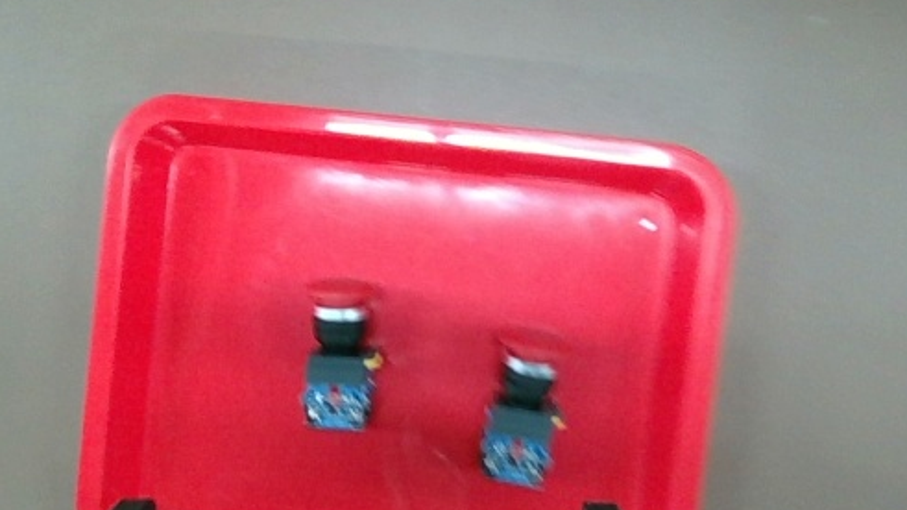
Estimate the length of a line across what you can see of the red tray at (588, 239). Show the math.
Real size: about 32.9 cm
Opposite edges: (93, 337), (712, 401)
Apparent size = sqrt((712 - 93)^2 + (401 - 337)^2) = 622 px
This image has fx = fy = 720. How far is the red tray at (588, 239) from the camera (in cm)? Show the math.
Depth = focal length * real size / apparent size = 720 * 32.9 / 622 = 38.1 cm
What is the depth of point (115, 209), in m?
0.384
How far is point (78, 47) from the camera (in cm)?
41.1
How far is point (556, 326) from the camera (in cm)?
39.5
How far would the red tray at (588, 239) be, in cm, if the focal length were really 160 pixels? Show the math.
Depth = focal length * real size / apparent size = 160 * 32.9 / 622 = 8.5 cm
